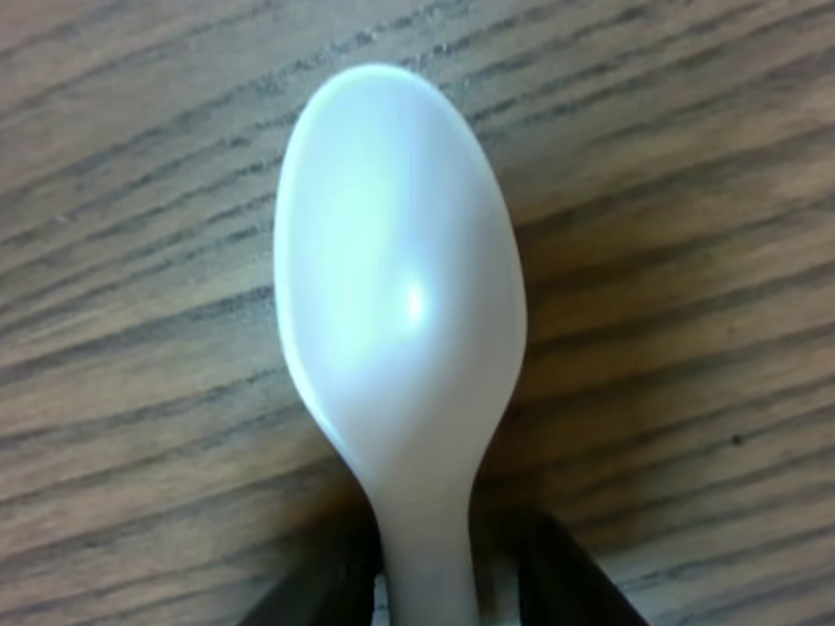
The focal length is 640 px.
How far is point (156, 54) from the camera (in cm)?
8.8
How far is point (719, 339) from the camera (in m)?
0.094
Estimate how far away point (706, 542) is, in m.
0.098
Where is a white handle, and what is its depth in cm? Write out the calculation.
Location: (434, 613)
Opposite edges: (389, 595), (473, 585)
Apparent span = sqrt((473 - 389)**2 + (595 - 585)**2) = 85 px
True span ~ 1.2 cm
Depth = focal length * true span / apparent span = 640 * 1.2 / 85 = 9.0 cm
